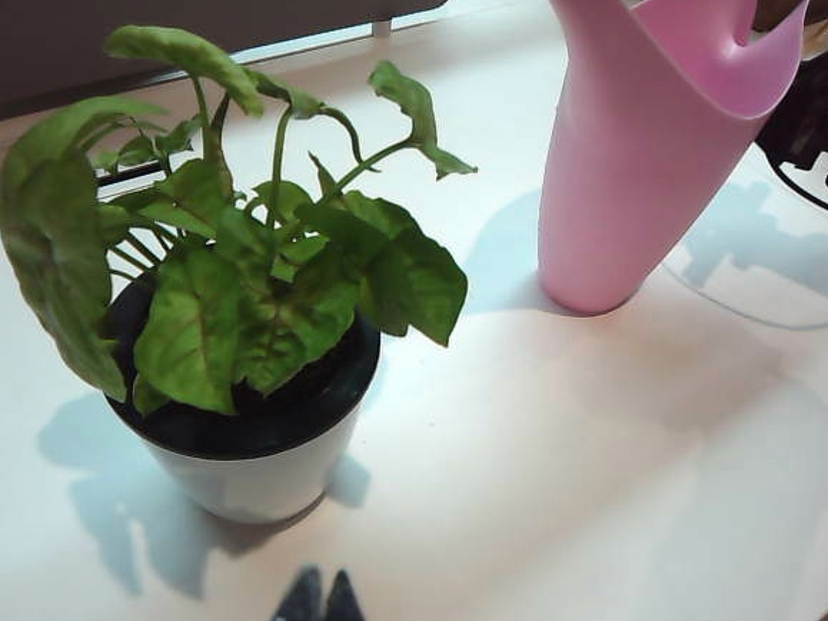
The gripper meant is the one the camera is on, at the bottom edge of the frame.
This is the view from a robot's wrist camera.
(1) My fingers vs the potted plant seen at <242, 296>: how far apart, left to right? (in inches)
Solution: Left by 1.7 inches.
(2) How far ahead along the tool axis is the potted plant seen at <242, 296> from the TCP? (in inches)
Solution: Roughly 5.6 inches.
